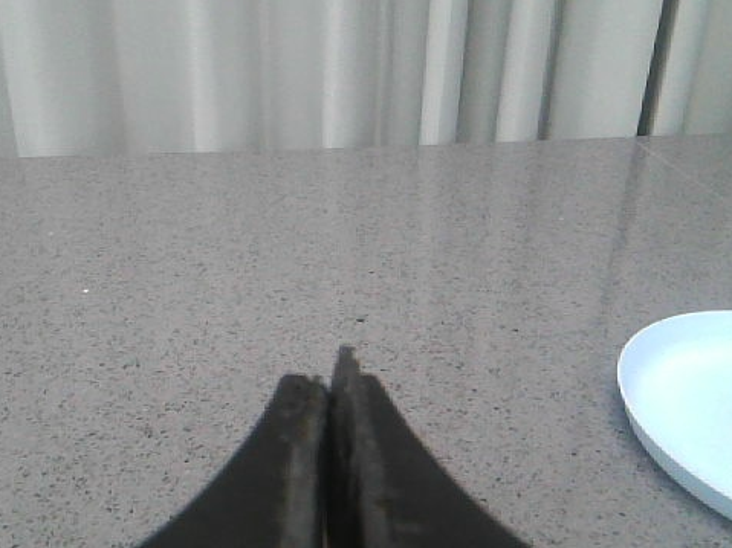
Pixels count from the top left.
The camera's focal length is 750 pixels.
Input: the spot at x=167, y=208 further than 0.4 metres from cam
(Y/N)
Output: Y
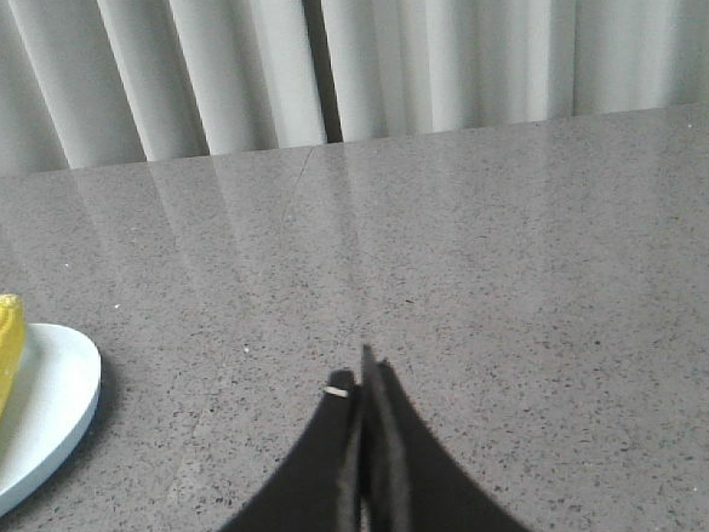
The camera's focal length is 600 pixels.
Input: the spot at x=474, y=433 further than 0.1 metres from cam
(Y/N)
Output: Y
